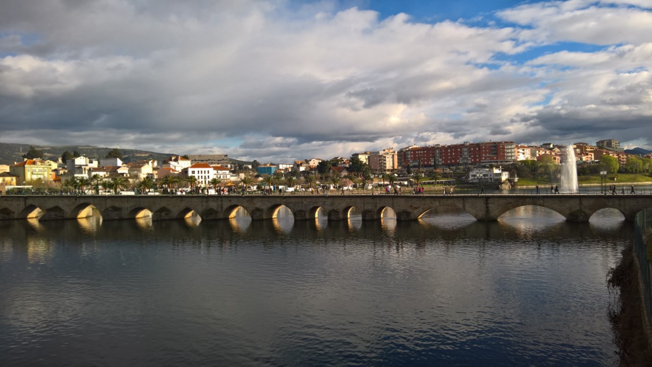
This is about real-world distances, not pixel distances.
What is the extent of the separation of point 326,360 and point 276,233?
39528 millimetres

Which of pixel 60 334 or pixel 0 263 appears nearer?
pixel 60 334

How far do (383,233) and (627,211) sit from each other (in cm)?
2998

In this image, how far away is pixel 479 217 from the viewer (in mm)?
60031

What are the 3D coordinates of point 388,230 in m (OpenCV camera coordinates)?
(8.48, 6.35, 58.00)

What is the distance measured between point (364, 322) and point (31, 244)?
50959mm

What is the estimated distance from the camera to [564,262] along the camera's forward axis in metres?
36.4

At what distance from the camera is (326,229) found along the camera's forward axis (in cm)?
6097

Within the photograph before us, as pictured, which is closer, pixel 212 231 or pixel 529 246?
pixel 529 246

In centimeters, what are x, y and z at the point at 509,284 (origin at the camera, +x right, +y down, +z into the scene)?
(1319, 723, 3089)

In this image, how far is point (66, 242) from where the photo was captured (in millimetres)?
56344

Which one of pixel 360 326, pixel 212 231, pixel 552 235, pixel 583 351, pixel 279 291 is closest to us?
pixel 583 351

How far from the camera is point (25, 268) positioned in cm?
4106

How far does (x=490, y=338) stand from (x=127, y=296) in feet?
80.6

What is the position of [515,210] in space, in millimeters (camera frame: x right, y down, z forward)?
(35213, 4963, 79812)

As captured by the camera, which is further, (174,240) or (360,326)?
(174,240)

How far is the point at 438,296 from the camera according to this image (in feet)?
94.0

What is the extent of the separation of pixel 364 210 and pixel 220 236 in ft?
72.4

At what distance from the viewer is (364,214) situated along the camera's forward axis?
6631 cm

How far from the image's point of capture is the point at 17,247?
5366 cm

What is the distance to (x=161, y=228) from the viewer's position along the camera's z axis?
6825cm

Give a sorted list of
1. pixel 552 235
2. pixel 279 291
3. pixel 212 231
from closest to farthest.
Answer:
pixel 279 291, pixel 552 235, pixel 212 231

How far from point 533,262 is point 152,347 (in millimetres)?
30427
